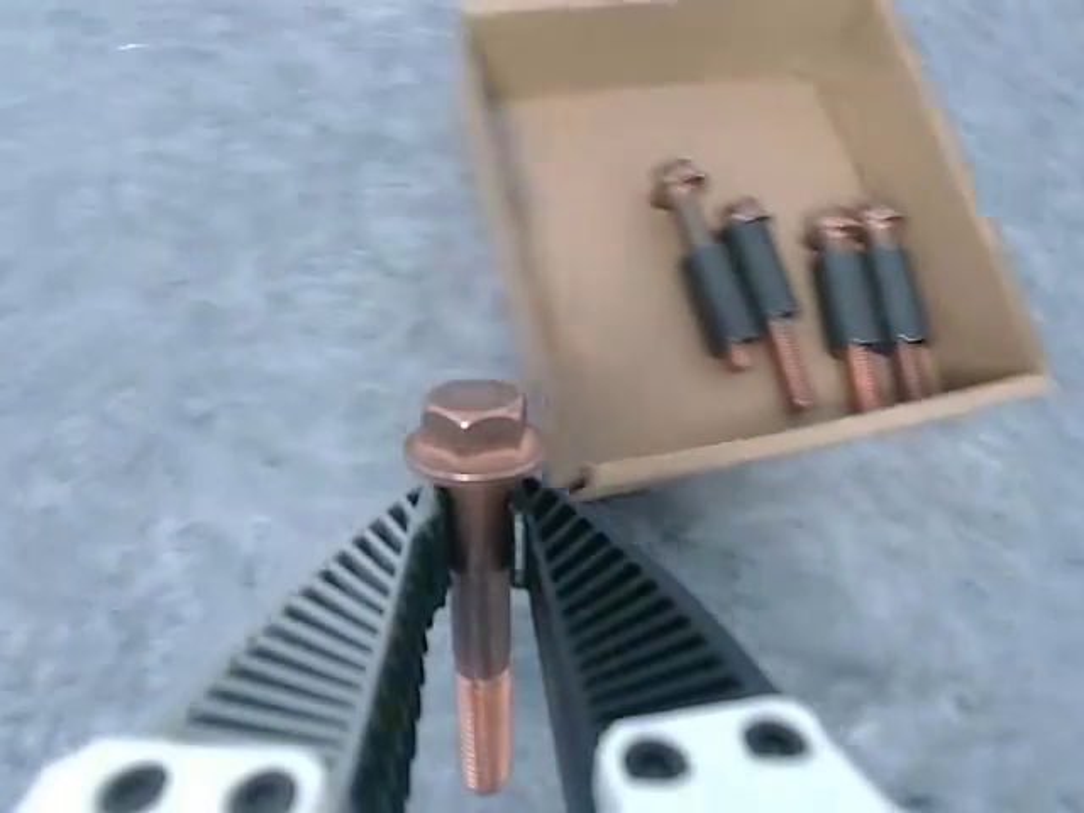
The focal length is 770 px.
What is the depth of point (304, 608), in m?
0.096
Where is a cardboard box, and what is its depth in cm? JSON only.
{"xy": [796, 100], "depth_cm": 26.7}
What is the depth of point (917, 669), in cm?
21.7
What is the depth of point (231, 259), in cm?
22.6
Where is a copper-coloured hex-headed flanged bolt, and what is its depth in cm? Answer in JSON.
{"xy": [680, 182], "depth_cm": 24.1}
